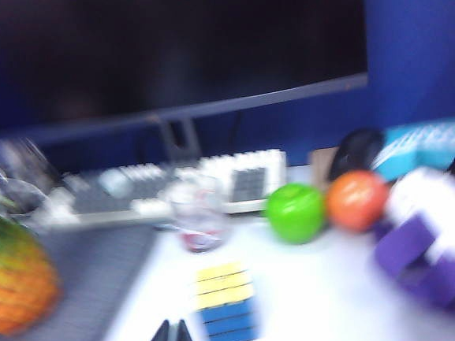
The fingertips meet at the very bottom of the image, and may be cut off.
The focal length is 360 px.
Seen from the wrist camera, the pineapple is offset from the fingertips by 0.218 metres to the left.
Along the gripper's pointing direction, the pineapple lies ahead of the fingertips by 0.216 metres.
